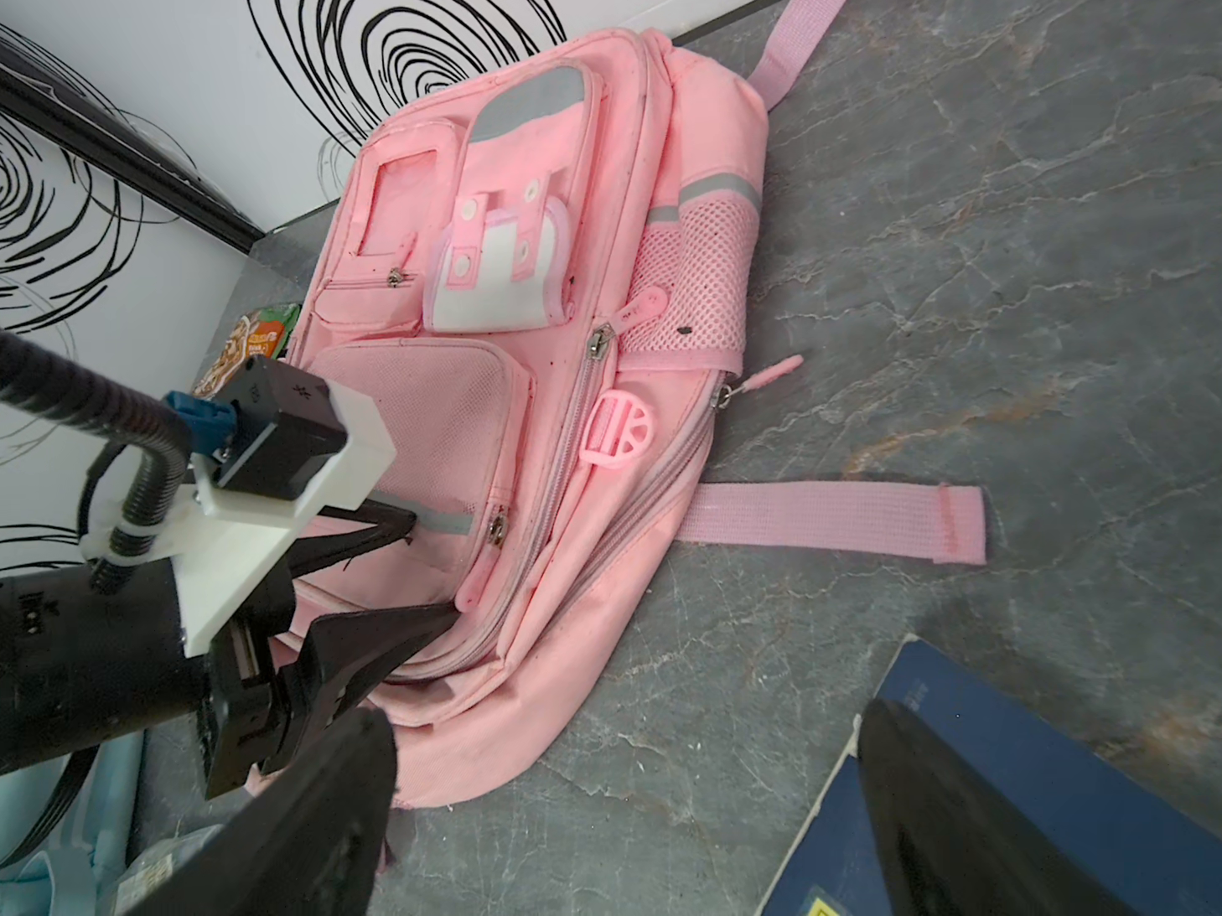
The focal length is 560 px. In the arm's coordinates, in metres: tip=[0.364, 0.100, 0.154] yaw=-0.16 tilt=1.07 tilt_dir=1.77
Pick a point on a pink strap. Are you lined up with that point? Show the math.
Pink strap: pixel (901, 520)
Going straight down, the gripper lands at: (834, 729)
Error right in the picture ≈ 0.038 m
Error up in the picture ≈ 0.066 m
Picture right, in the arm's axes = (cos(yaw), sin(yaw)) = (cos(-0.16), sin(-0.16)) = (0.987, -0.159)
Picture up, in the arm's axes = (-sin(yaw), cos(yaw)) = (0.159, 0.987)
Move = error right × picture right + error up × picture up = 0.038 × (0.987, -0.159) + 0.066 × (0.159, 0.987) = (0.048, 0.059) m
Target = tip + move = (0.364, 0.100) + (0.048, 0.059) = (0.412, 0.159) m
Length of the move = √(0.048² + 0.059²) = 0.076 m
Lined up (within 0.02 m)? 0.076 ≥ 0.02, so no
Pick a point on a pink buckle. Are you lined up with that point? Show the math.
Pink buckle: pixel (621, 418)
Going straight down, the gripper lands at: (834, 729)
Error right in the picture ≈ -0.059 m
Error up in the picture ≈ 0.113 m
Picture right, in the arm's axes = (cos(yaw), sin(yaw)) = (cos(-0.16), sin(-0.16)) = (0.987, -0.159)
Picture up, in the arm's axes = (-sin(yaw), cos(yaw)) = (0.159, 0.987)
Move = error right × picture right + error up × picture up = -0.059 × (0.987, -0.159) + 0.113 × (0.159, 0.987) = (-0.040, 0.121) m
Target = tip + move = (0.364, 0.100) + (-0.040, 0.121) = (0.324, 0.221) m
Length of the move = √((-0.040)² + 0.121²) = 0.127 m
Lined up (within 0.02 m)? 0.127 ≥ 0.02, so no
